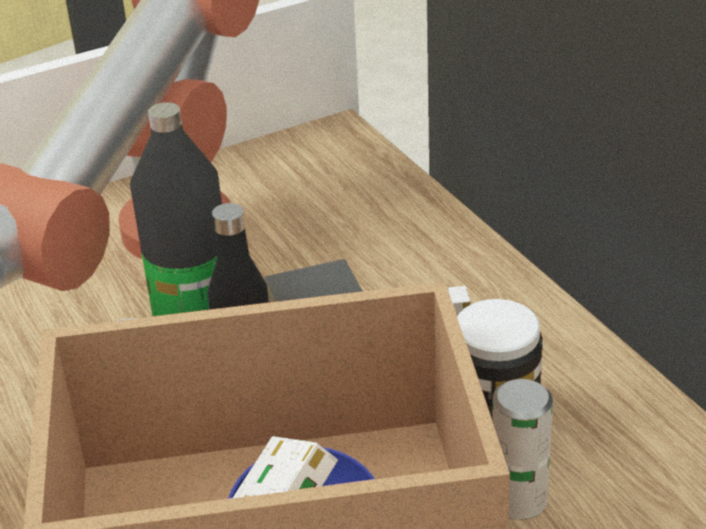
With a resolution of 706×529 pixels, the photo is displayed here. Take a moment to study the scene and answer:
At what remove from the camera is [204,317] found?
1209 millimetres

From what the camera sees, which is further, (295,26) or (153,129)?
(295,26)

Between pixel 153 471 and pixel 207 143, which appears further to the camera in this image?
pixel 207 143

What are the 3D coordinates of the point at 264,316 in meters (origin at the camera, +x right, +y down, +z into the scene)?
(-0.083, 0.049, 1.215)

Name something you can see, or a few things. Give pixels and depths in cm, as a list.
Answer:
- can (524,443): 115.3 cm

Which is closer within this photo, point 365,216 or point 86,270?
point 86,270

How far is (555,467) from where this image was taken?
1268mm

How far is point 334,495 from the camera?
1.02m

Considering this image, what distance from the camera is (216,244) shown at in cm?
125.7

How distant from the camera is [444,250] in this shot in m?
1.57

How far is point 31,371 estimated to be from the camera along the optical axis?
1.42 metres

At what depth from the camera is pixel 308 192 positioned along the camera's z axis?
1694 millimetres

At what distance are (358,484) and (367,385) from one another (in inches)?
10.30

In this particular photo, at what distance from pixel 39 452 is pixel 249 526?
19.1 cm

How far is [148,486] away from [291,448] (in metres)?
0.19

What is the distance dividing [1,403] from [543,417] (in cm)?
59.2

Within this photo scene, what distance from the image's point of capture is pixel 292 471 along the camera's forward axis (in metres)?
1.13

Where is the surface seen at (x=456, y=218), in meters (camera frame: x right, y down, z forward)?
(0.130, -0.058, 1.629)
